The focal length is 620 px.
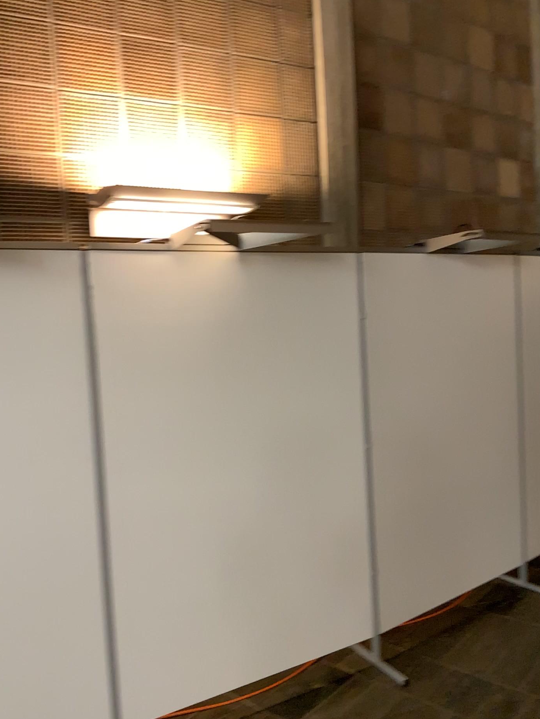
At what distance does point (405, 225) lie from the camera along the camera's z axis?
3431 mm

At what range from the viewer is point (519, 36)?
13.3 feet

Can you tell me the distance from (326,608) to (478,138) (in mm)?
2870

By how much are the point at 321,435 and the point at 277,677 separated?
3.67ft

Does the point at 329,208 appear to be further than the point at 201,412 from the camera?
Yes

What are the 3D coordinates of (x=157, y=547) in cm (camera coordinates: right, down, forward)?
(-43, 72, 240)

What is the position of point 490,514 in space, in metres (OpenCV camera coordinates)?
(1.25, 0.88, 3.53)

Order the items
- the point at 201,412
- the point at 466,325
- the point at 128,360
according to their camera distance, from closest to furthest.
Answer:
the point at 128,360, the point at 201,412, the point at 466,325

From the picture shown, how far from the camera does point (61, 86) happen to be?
2395 millimetres

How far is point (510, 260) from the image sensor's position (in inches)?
141

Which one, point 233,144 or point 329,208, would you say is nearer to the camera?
point 233,144

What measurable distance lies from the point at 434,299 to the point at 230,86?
4.71 ft

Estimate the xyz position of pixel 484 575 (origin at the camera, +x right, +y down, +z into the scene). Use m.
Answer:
(1.21, 1.23, 3.53)

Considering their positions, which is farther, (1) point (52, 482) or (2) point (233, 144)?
(2) point (233, 144)

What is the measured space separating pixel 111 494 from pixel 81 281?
0.79 metres

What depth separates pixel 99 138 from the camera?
2.48 metres

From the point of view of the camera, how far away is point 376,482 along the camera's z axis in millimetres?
2946

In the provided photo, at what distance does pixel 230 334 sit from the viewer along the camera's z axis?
253 centimetres

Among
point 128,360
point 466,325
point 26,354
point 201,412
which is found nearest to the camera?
point 26,354

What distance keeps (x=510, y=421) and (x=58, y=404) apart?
8.49 ft

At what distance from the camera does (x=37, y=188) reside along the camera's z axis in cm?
236

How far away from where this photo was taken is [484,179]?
386cm

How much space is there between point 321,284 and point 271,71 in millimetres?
1042
